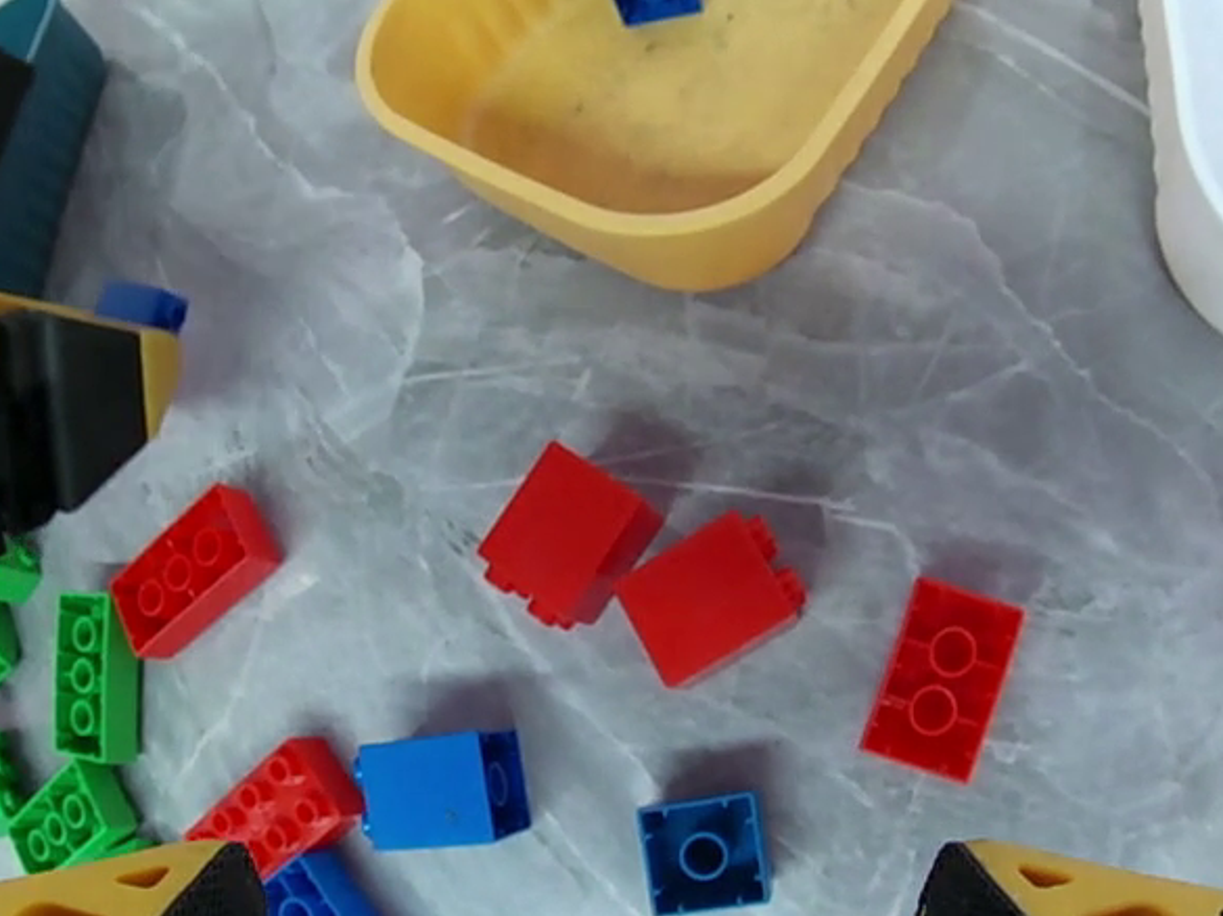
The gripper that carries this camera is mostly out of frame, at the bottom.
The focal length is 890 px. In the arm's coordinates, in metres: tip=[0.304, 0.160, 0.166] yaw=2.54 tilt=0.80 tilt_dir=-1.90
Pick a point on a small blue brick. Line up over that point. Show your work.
Small blue brick: at (705, 852)
Where the gripper would land: (737, 790)
Gap right in the picture ~ -0.009 m
Gap up in the picture ~ -0.017 m
Picture right, in the arm's axes = (cos(yaw), sin(yaw)) = (cos(2.54), sin(2.54)) = (-0.824, 0.566)
Picture up, in the arm's axes = (-sin(yaw), cos(yaw)) = (-0.566, -0.824)
Move = gap right * picture right + gap up * picture up = -0.009 * (-0.824, 0.566) + (-0.017) * (-0.566, -0.824) = (0.017, 0.009) m
Goal = tip + move = (0.304, 0.160) + (0.017, 0.009) = (0.321, 0.169) m
Distance to move = sqrt(0.017**2 + 0.009**2) = 0.019 m
Lined up already (within 0.02 m)? 0.019 < 0.02, so yes
